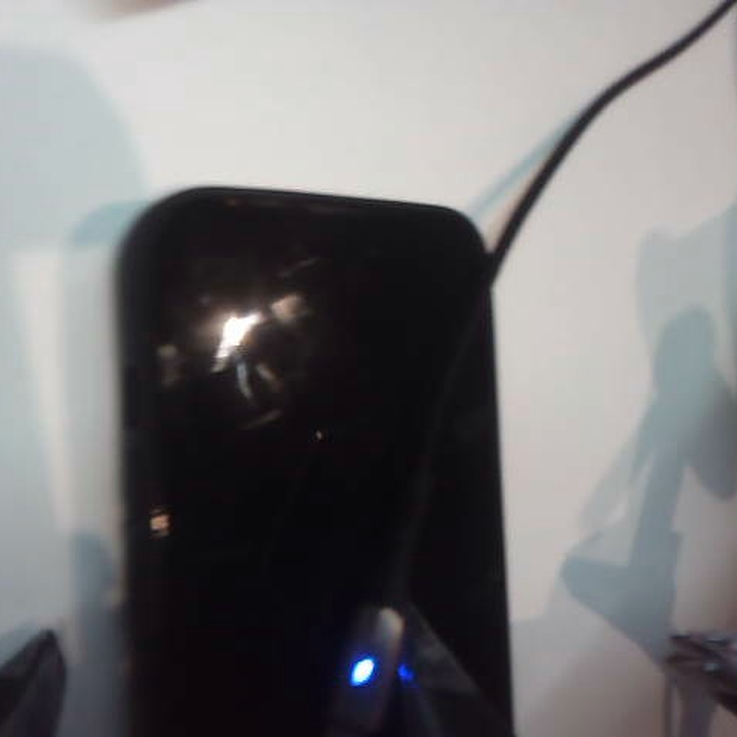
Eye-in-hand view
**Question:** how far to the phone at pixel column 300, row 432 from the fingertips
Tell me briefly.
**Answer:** The distance separating the phone at pixel column 300, row 432 from the fingertips is 37 mm.

